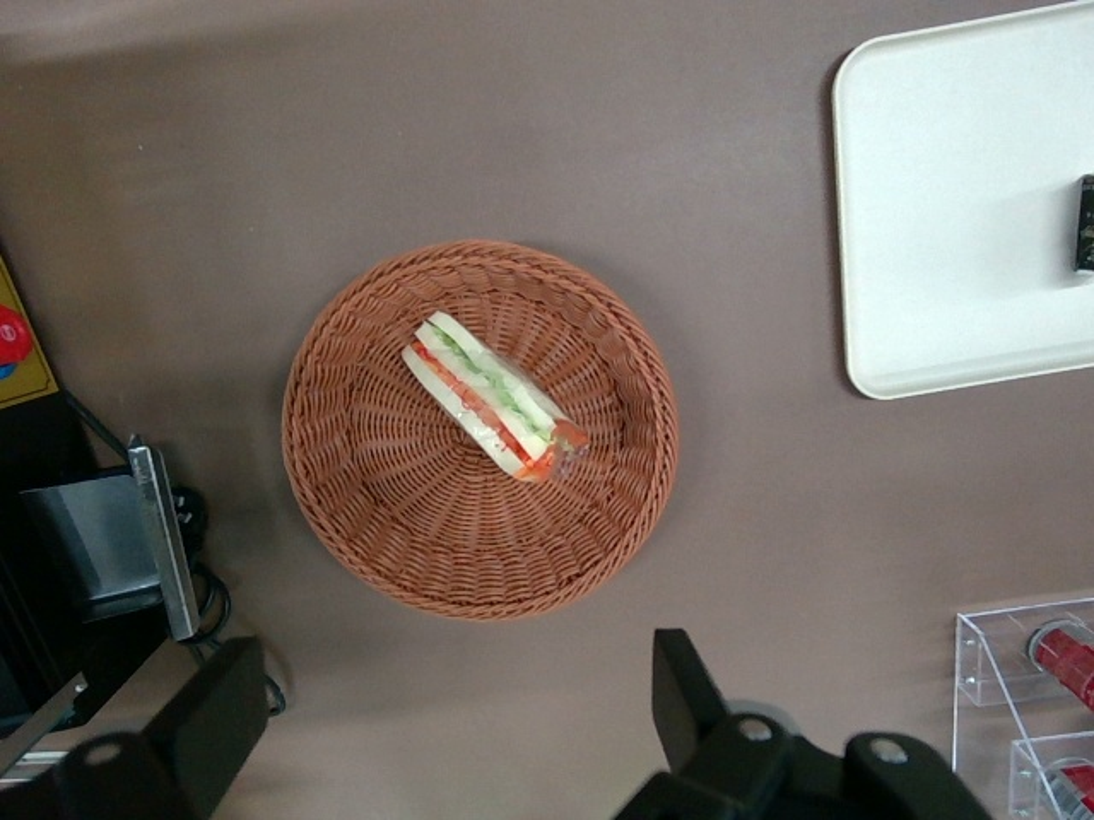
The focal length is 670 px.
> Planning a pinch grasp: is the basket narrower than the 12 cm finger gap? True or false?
False.
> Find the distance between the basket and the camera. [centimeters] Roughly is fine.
Around 53 cm.
